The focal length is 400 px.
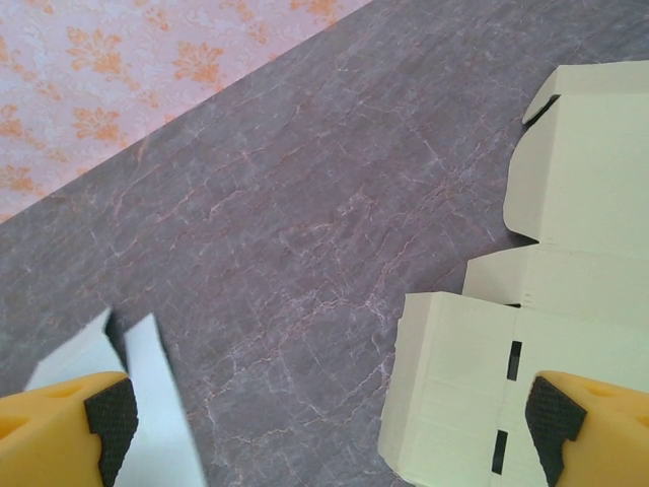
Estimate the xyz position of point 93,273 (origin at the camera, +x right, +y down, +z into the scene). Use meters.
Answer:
(-0.244, 0.035, 0.409)

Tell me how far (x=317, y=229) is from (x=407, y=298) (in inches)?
3.81

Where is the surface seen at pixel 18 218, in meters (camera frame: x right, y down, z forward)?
(-0.404, -0.028, 0.512)

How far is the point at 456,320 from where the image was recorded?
21.5cm

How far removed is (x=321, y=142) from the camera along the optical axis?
0.35 m

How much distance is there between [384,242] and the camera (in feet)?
0.96

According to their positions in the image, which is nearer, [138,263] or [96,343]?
[96,343]

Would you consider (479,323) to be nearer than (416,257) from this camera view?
Yes

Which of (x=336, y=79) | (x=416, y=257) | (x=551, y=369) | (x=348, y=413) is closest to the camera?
(x=551, y=369)

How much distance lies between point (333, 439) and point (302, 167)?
0.22 metres

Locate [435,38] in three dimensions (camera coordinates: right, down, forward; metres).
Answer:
(0.095, -0.179, 0.348)

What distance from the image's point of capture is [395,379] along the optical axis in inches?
9.38

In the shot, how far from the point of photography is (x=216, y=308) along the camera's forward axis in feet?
1.08

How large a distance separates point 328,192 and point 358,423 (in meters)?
0.18

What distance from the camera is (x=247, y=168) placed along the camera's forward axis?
379 millimetres

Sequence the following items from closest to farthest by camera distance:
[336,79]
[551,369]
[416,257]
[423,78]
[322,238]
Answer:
[551,369]
[416,257]
[322,238]
[423,78]
[336,79]

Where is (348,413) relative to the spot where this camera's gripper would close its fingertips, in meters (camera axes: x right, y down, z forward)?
(0.012, 0.077, 0.163)

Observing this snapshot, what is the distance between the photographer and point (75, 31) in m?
0.36

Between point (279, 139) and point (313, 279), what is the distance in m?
0.15

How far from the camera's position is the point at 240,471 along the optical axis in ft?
0.88

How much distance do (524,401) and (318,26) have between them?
1.273 ft

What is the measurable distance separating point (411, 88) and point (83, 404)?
0.33 metres

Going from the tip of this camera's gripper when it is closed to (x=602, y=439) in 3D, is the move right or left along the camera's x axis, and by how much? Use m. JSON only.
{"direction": "right", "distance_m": 0.048}

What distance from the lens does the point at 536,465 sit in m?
0.19

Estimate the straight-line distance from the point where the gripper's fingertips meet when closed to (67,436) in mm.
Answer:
53

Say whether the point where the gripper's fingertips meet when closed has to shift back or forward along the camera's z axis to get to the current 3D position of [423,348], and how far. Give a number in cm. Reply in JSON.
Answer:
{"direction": "forward", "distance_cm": 12.2}

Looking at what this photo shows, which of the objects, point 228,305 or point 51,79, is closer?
point 228,305
